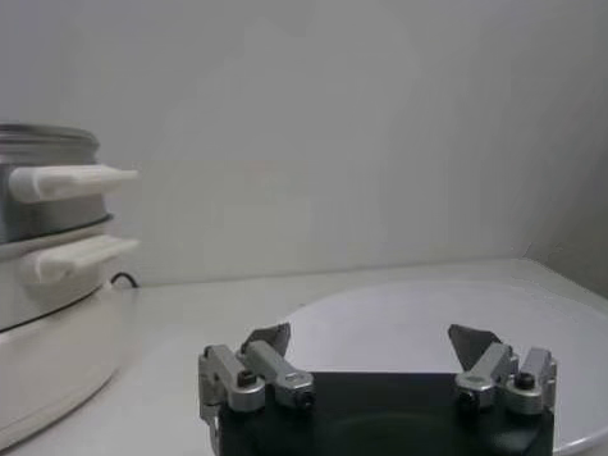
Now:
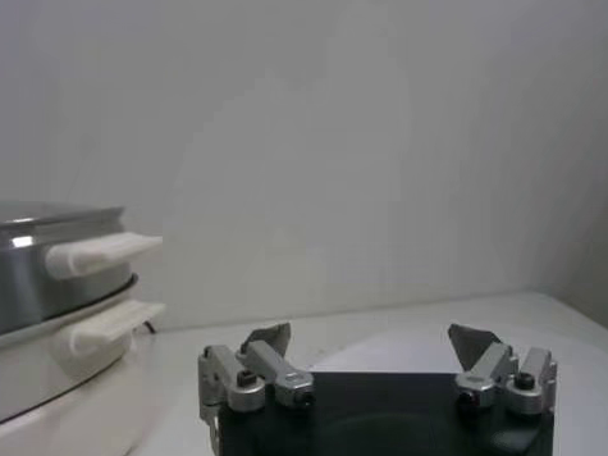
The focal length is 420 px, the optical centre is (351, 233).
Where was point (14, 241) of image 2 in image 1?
out of view
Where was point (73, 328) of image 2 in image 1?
[40, 253]
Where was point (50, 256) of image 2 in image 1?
[14, 176]
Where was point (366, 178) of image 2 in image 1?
[354, 135]
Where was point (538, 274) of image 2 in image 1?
[524, 239]
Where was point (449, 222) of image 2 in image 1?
[437, 183]
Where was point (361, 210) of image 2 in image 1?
[348, 168]
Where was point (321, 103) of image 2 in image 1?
[310, 55]
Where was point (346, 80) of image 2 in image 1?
[336, 31]
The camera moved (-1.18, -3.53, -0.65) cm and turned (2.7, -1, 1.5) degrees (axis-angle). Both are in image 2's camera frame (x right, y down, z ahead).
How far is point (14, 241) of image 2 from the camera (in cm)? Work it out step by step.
Match in image 1: out of view, so can't triangulate
Estimated depth: about 27.9 cm
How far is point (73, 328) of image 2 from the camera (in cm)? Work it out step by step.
Match in image 1: (40, 253)
Lens distortion: small
Corrected for the turn = (40, 253) rotated by (-2.7, 1, -1.5) degrees = (51, 280)
Shift in y = 280 - 328 = -48 px
Pixels from centre = 280 - 233 = 47 px
Depth = (focal length * move down - pixels from centre * move ahead) / shift = (420 * (-3.53) - 47 * (-0.65)) / (-48) = (-1482.6 - (-30.55)) / (-48) = -1452.05 / (-48) = 30.3 cm
